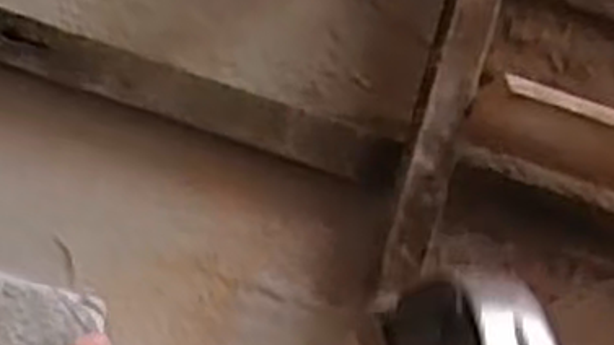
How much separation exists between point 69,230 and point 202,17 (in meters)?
0.15

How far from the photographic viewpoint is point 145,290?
0.64 metres

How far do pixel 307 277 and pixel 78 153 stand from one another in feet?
0.47

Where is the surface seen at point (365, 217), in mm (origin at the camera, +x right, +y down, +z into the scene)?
(32, 25, 659)

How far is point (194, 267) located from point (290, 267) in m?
0.05

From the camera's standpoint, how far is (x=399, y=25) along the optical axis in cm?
70.7

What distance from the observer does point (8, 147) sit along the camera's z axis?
64.4 cm

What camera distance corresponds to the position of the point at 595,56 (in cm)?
72.3

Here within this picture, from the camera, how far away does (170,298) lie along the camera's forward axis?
0.64 metres

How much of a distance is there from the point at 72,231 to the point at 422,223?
18.9 centimetres

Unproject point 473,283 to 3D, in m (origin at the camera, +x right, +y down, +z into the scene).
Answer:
(0.049, 0.034, 0.363)

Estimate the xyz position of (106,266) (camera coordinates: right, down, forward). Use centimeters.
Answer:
(-11.0, 5.2, 63.5)

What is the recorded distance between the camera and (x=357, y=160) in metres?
0.66

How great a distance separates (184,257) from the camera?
64.3cm

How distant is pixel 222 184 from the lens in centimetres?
65.5

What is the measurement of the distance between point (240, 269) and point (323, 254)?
0.05 meters

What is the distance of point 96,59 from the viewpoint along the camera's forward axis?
64.9 centimetres
